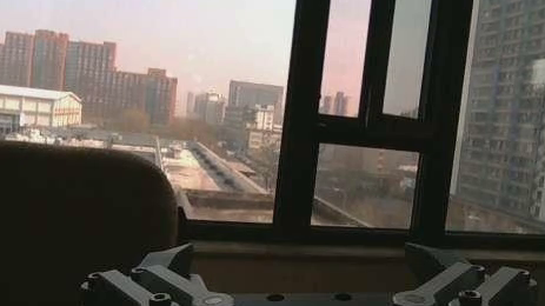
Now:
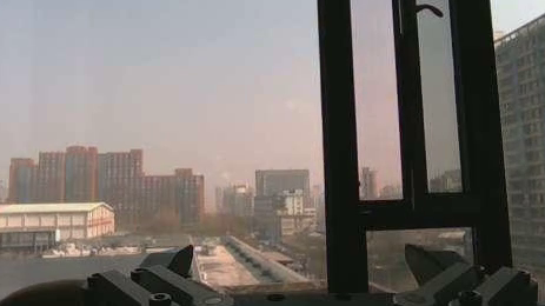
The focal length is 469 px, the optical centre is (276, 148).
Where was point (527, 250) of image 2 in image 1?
[477, 190]
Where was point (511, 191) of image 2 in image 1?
[472, 134]
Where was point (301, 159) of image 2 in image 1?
[277, 76]
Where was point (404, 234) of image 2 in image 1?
[365, 163]
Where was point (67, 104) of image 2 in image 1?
out of view
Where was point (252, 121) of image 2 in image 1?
[229, 30]
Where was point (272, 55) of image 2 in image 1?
out of view
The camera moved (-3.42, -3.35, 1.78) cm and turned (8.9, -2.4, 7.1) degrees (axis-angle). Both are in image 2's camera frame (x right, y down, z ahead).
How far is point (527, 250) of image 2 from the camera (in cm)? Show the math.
Same point in image 1: (477, 190)
Lens distortion: small
Corrected for the turn = (477, 190) rotated by (-8.9, 2.4, -7.1) degrees = (514, 239)
Parallax in x = 514 - 527 = -13 px
Pixels from centre = 514 - 276 = 238 px
Depth = (focal length · move right - pixels from centre · move ahead) / parallax = (469 · (-3.42) - 238 · 1.78) / (-13) = (-1603.98 - 423.64) / (-13) = -2027.62 / (-13) = 156.0 cm
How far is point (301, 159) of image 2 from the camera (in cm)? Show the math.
Same point in image 1: (277, 76)
Lens distortion: small
Corrected for the turn = (277, 76) rotated by (-8.9, 2.4, -7.1) degrees = (292, 148)
Parallax in y = 148 - 159 = -11 px
Pixels from centre = 148 - 148 = 0 px
Depth = (focal length · move down - pixels from centre · move ahead) / parallax = (469 · (-3.35) - 0 · 1.78) / (-11) = (-1571.15 - 0) / (-11) = -1571.15 / (-11) = 142.8 cm
